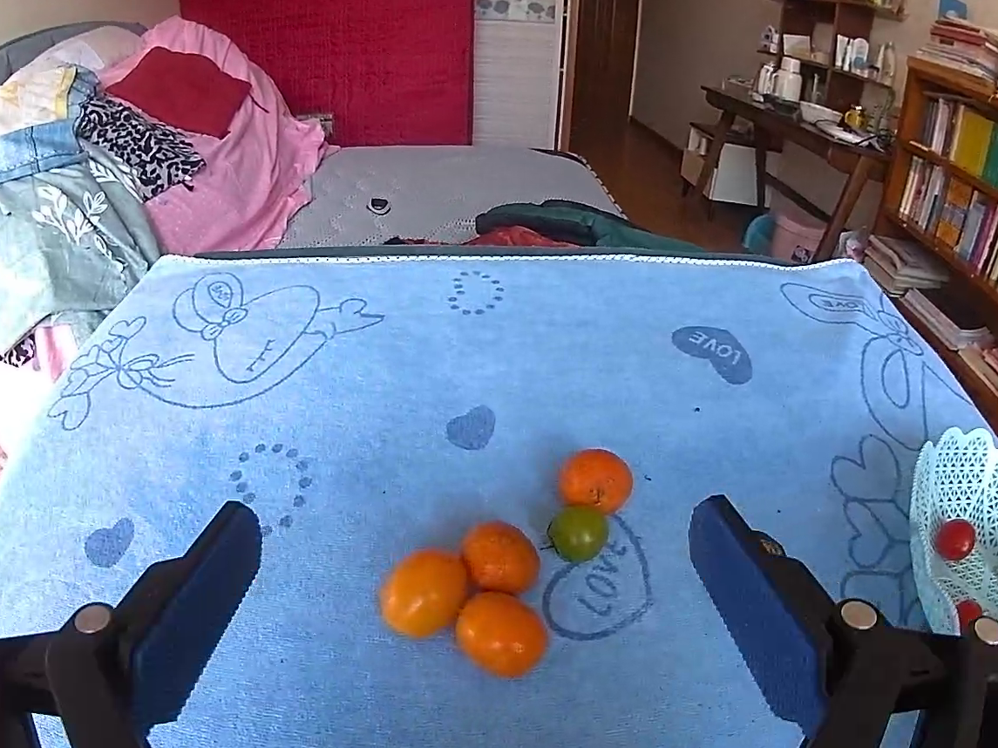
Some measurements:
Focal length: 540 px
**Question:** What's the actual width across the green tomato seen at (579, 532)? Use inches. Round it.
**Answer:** 1 inch

